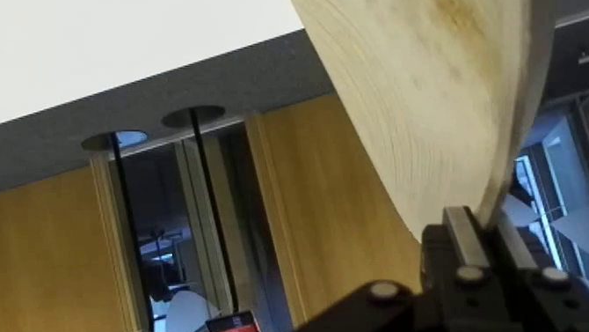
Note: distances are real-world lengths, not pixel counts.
Prompt: What's the as-the-crow-flies distance from pixel column 549, row 165 to pixel column 250, row 225?
Response: 1.91 m

Prompt: In this picture, how far from the camera is pixel column 549, row 165?
Response: 3.60 m

Prompt: From this vantage point, how far off is pixel column 250, row 225?
Response: 3.04 m

